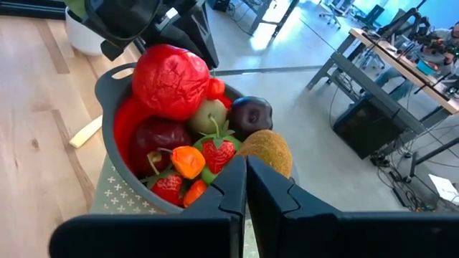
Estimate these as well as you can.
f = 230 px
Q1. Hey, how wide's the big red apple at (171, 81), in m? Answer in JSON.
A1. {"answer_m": 0.076}

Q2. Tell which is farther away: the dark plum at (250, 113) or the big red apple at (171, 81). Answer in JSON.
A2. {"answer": "dark plum"}

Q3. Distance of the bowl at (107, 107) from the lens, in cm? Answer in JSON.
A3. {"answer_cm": 21.7}

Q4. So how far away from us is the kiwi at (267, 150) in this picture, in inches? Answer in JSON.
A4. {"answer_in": 8.5}

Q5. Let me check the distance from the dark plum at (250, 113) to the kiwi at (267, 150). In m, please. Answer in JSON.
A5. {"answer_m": 0.068}

